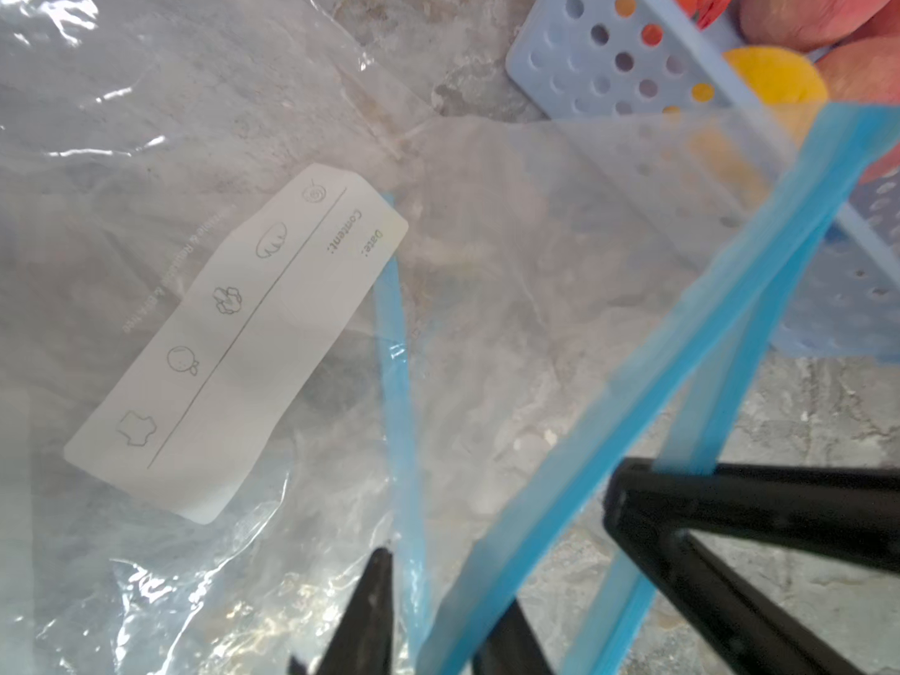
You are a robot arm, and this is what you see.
[request] To tow the peach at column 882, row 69 toward the nearer side edge of the picture, do you pull it left? Answer in JSON.
[reply] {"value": "no"}
[request] Would a gripper nudging the peach straight to the image's closest side edge push it left or right? Answer in JSON.
[reply] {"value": "right"}
